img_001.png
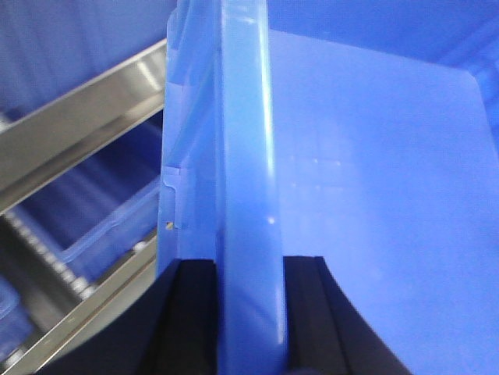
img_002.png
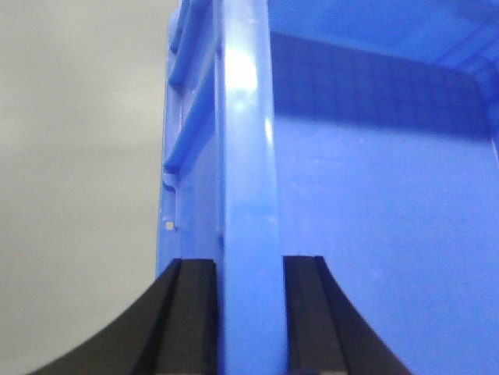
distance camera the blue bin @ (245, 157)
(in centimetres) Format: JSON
{"result_cm": 11.1}
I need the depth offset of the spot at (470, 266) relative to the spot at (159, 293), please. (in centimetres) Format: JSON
{"result_cm": 23.5}
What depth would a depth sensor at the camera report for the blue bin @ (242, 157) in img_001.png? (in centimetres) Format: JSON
{"result_cm": 10.2}
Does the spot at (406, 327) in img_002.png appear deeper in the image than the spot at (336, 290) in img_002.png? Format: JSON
{"result": true}
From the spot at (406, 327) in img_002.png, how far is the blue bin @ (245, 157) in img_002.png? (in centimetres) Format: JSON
{"result_cm": 24.1}
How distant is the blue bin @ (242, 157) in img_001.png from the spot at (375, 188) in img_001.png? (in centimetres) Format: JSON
{"result_cm": 23.6}
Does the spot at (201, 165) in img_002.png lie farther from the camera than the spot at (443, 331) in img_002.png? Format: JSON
{"result": false}
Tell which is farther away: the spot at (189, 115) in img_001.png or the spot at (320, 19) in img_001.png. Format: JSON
{"result": "spot at (320, 19) in img_001.png"}
